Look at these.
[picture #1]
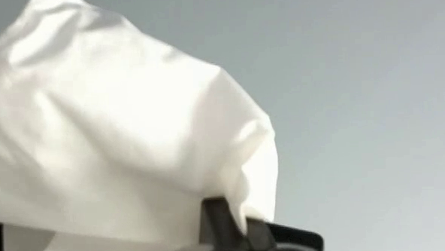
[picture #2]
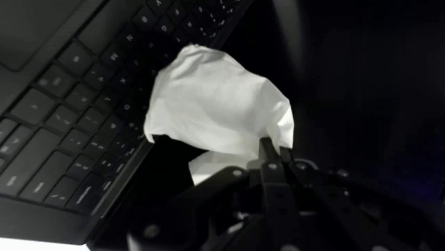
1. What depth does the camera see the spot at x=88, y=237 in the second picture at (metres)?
0.22
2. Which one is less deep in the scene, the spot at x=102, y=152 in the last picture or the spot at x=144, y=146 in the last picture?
spot at x=102, y=152 in the last picture
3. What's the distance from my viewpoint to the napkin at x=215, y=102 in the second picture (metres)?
0.17
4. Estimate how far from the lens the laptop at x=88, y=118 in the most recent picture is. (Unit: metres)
0.19
